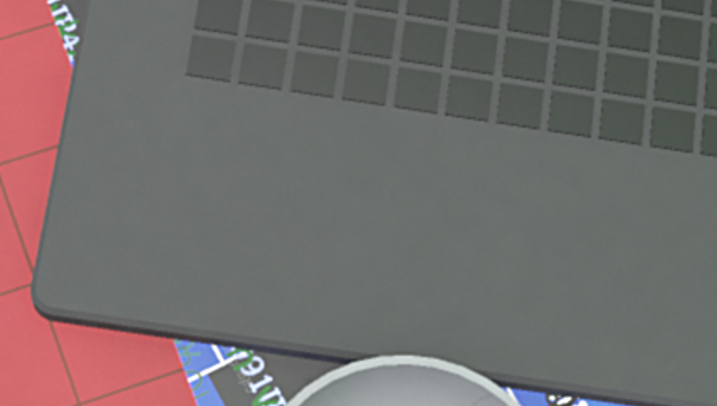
> How far does the laptop at (554, 128) lie from the point of view of this shot?
0.748 meters
> Please determine how far apart the spot at (234, 291) and the laptop at (554, 128) are.
0.133 meters
> how far away is the spot at (583, 381) from the camera in this shot
0.714 meters
> What distance is the spot at (385, 316) from the camera at?
0.717 meters
